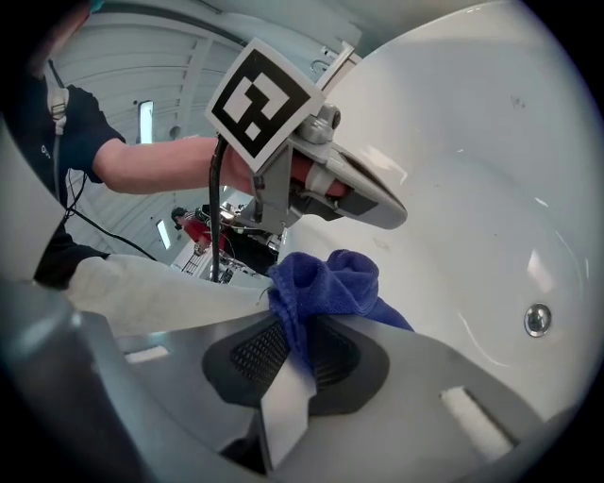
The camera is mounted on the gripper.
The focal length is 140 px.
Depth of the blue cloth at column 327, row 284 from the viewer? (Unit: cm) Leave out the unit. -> 9.8
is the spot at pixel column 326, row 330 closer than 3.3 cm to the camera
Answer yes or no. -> no
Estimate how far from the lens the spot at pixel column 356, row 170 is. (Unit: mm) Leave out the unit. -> 112
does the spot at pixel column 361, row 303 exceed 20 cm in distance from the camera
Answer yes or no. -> no
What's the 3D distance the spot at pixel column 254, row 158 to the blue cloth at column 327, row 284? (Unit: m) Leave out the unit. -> 0.102
